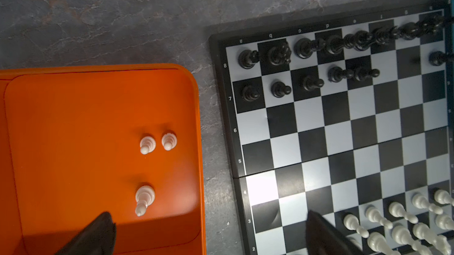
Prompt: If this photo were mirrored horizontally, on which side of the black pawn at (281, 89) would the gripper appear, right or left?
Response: right

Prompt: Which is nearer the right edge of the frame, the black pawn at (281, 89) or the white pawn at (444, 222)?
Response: the white pawn

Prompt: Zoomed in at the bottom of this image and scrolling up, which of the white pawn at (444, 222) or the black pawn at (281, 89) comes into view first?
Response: the white pawn

